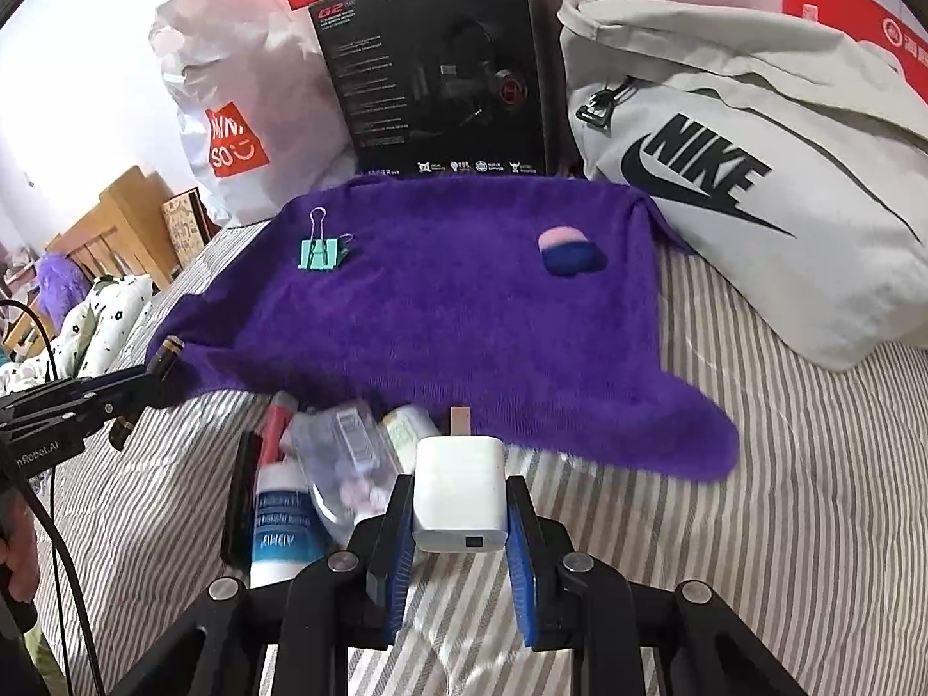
Prompt: With pixel x growing to the right, is the x of the pink-and-blue eraser minus the x of the teal binder clip positive or negative?
Response: positive

Prompt: With x set to the white charger plug's center column, would img[:, :x] contain the white-and-blue bottle at pixel (281, 521)'s center?
Response: yes

Prompt: From the camera's perspective, is 'to the left of the white charger plug' a wrong description of where the white-and-blue bottle at pixel (281, 521) is?
Response: no

Prompt: Would a gripper entering from the left border of the photo reach the teal binder clip sooner than one entering from the right border?
Response: yes

Prompt: Would the camera flash's light be weaker by the time it reached the teal binder clip than at the white charger plug?
Response: yes

Prompt: Suppose a cable pulls the white-and-blue bottle at pixel (281, 521) and the teal binder clip toward the lens at the same speed. Does the white-and-blue bottle at pixel (281, 521) arrive first?
Response: yes

